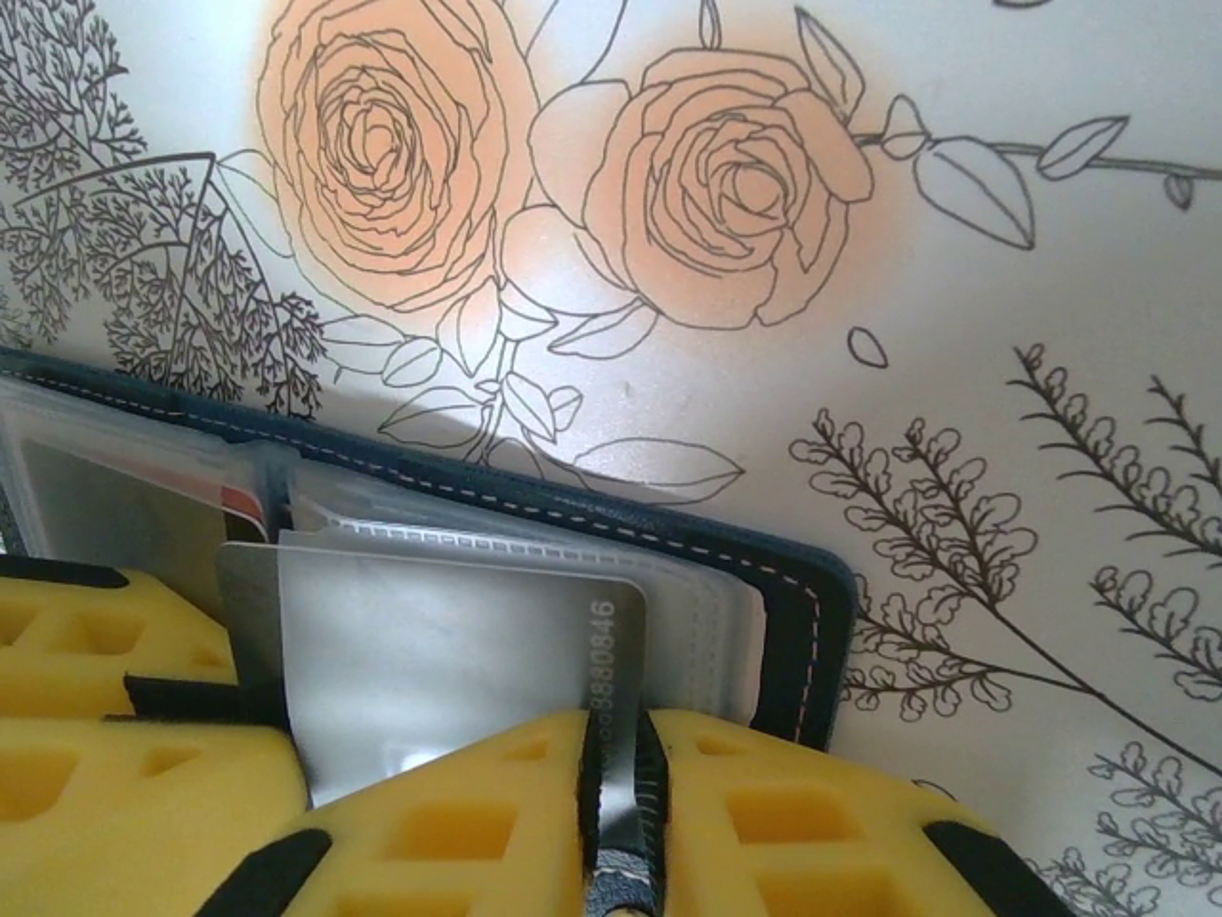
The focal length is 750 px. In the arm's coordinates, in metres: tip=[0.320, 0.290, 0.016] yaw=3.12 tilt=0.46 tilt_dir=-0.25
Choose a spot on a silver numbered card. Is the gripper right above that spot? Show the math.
Silver numbered card: pixel (459, 660)
Spot straight below the gripper: (626, 742)
Error right in the picture ≈ -0.019 m
Error up in the picture ≈ 0.011 m
Picture right, in the arm's axes = (cos(yaw), sin(yaw)) = (cos(3.12), sin(3.12)) = (-1.000, 0.022)
Picture up, in the arm's axes = (-sin(yaw), cos(yaw)) = (-0.022, -1.000)
Move = error right × picture right + error up × picture up = -0.019 × (-1.000, 0.022) + 0.011 × (-0.022, -1.000) = (0.019, -0.011) m
New position = tip + move = (0.320, 0.290) + (0.019, -0.011) = (0.339, 0.279) m
Length of the move = √(0.019² + (-0.011)²) = 0.022 m
Lined up (within 0.02 m)? 0.022 ≥ 0.02, so no
